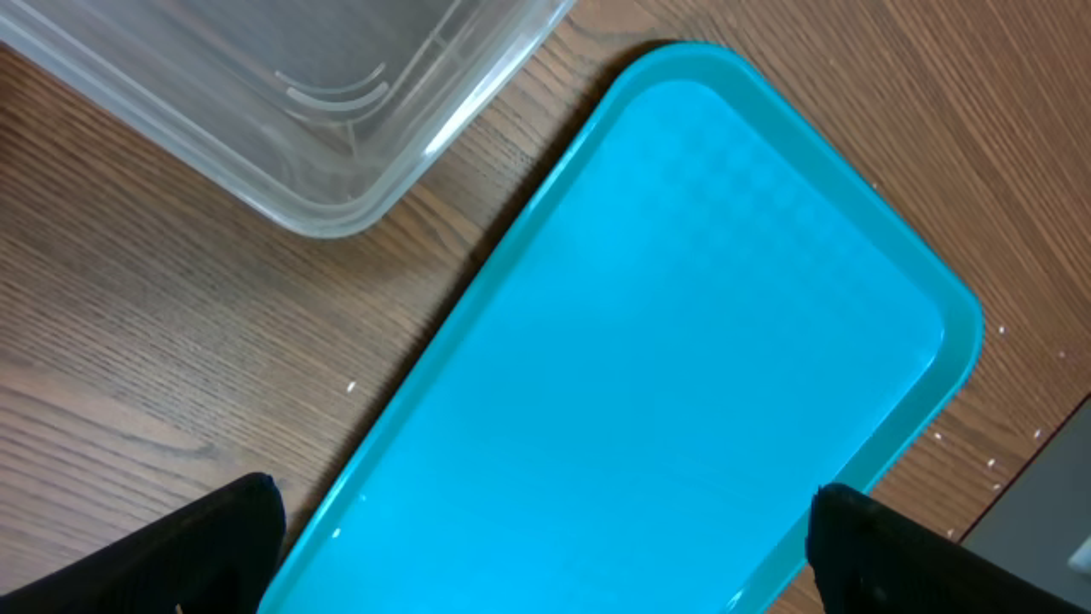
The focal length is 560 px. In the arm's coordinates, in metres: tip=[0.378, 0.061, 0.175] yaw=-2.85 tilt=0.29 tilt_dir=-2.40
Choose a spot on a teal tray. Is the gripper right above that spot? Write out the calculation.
Teal tray: pixel (703, 350)
Spot straight below the gripper: (445, 257)
Offset right in the picture: about 0.142 m
Offset up in the picture: about -0.060 m
Picture right, in the arm's axes = (cos(yaw), sin(yaw)) = (cos(-2.85), sin(-2.85)) = (-0.958, -0.287)
Picture up, in the arm's axes = (-sin(yaw), cos(yaw)) = (0.287, -0.958)
Move = offset right * picture right + offset up * picture up = 0.142 * (-0.958, -0.287) + (-0.060) * (0.287, -0.958) = (-0.153, 0.017) m
New position = tip + move = (0.378, 0.061) + (-0.153, 0.017) = (0.225, 0.078) m
Length of the move = sqrt((-0.153)^2 + 0.017^2) = 0.154 m
Lined up (within 0.02 m)? 0.154 >= 0.02, so no
